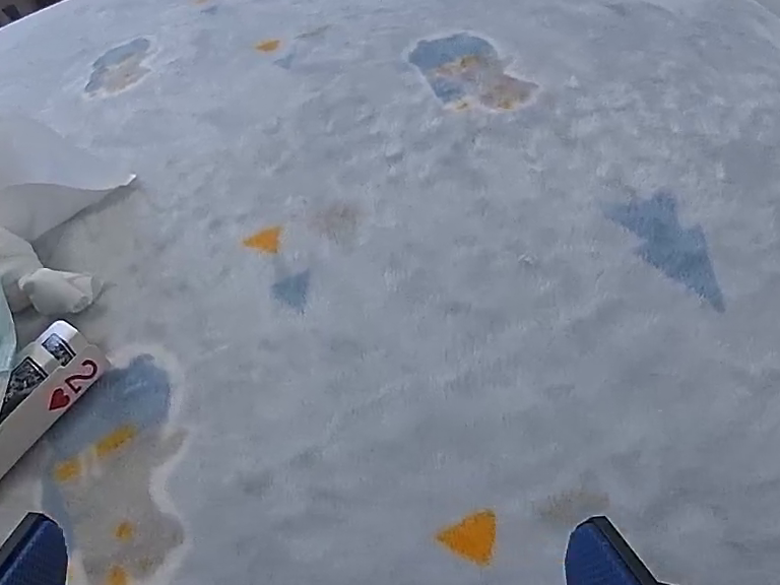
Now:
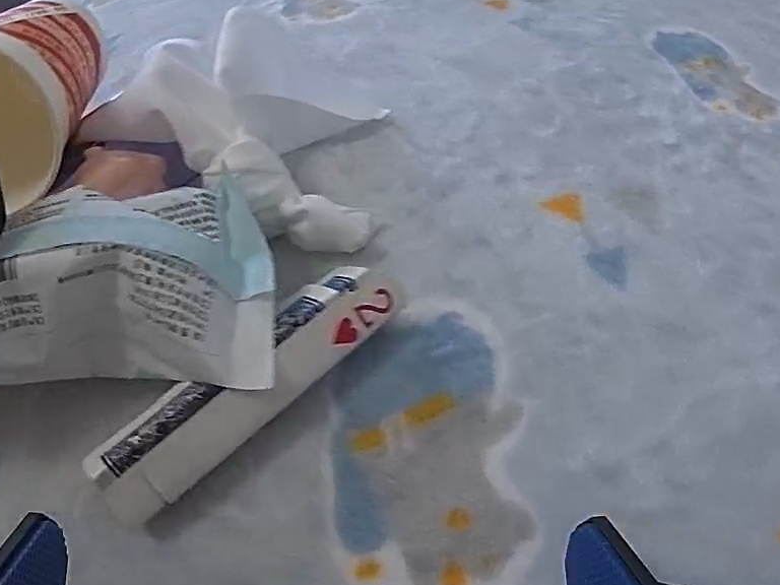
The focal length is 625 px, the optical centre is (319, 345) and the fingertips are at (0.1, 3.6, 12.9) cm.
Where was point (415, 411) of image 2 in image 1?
[104, 442]
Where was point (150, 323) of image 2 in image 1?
out of view
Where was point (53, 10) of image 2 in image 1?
out of view
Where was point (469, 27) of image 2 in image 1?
[235, 77]
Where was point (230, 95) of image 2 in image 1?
out of view
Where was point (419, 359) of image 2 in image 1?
[114, 398]
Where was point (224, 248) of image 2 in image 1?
out of view
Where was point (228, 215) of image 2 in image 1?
out of view
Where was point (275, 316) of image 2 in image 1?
[7, 382]
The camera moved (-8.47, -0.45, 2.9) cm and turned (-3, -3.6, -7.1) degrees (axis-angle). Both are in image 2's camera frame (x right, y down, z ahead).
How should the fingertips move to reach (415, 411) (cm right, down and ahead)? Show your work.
Same point in image 1: (104, 442)
Lens distortion: small
With the camera's turn undone = (104, 442) rotated by (3, 3.6, 7.1) degrees = (140, 383)
Parallax in x = 140 - 415 = -275 px
Pixels from centre = 140 - 319 = -179 px
Depth = (focal length · move right - pixels from centre · move ahead) / parallax = (625 · (-8.47) - (-179) · 2.9) / (-275) = (-5293.75 - (-519.1)) / (-275) = -4774.65 / (-275) = 17.4 cm
Right of the camera = (x - centre x) · depth / focal length = (415 - 319) · 17.4 / 625 = 2.7 cm
Down from the camera = (y - centre y) · depth / focal length = (411 - 345) · 17.4 / 625 = 1.8 cm
Offset = (right, down, depth) - fingertips = (2.7, 1.8, 17.4) - (0.1, 3.6, 12.9) = (2.6, -1.8, 4.5) cm
Would the fingertips close on that exact spot? no
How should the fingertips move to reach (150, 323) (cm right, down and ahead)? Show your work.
Same point in image 1: out of view, so can't triangulate
Depth by eye ≈ 15.8 cm
Right of the camera = (x - centre x) · depth / focal length = (150 - 319) · 15.8 / 625 = -4.3 cm
Down from the camera = (y - centre y) · depth / focal length = (323 - 345) · 15.8 / 625 = -0.6 cm
Offset = (right, down, depth) - fingertips = (-4.3, -0.6, 15.8) - (0.1, 3.6, 12.9) = (-4.4, -4.2, 2.9) cm
Would the fingertips close on that exact spot? no
